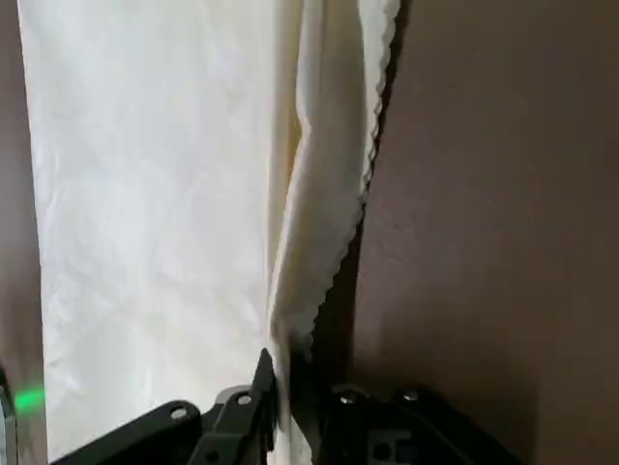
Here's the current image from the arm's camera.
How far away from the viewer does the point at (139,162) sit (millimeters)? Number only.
189
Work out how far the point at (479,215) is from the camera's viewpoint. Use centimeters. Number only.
9.9
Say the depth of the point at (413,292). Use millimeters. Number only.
113
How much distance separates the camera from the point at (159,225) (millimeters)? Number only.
189
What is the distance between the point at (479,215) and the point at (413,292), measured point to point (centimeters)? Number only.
3.0
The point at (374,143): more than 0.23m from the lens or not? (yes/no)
no
